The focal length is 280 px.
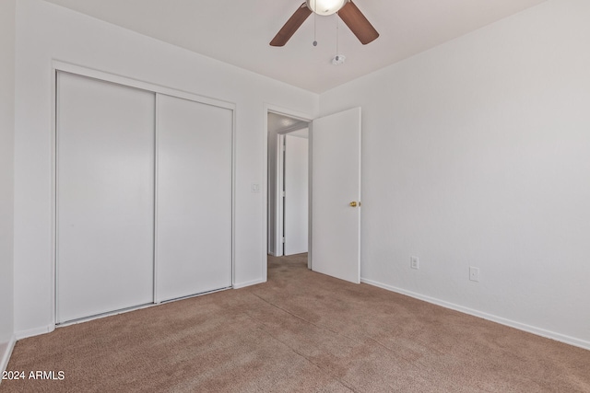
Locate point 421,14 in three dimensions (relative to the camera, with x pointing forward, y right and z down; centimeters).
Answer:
(221, 100, -143)

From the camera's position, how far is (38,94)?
6.77ft

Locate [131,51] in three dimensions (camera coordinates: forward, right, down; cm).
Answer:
(248, -144, -128)

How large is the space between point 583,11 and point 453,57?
84 cm

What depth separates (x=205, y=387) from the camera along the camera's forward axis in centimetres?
151

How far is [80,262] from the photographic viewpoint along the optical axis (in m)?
2.30

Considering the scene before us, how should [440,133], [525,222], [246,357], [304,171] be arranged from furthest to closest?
[304,171], [440,133], [525,222], [246,357]

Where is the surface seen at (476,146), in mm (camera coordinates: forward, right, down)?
(2447, 1575, -433)

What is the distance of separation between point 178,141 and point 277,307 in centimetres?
187

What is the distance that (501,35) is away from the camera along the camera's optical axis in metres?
2.30

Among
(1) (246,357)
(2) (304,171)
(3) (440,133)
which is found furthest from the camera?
(2) (304,171)

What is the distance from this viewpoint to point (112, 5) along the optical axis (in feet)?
7.00

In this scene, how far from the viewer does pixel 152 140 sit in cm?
265

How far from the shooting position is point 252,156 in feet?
10.8

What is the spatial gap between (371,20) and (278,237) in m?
3.34

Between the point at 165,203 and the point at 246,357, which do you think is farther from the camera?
the point at 165,203

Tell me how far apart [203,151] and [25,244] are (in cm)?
157

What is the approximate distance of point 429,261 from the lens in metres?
2.78

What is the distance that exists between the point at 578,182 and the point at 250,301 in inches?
109

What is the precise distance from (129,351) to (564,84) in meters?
3.54

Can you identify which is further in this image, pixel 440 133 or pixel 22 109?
pixel 440 133

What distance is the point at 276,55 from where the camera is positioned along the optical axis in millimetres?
2869
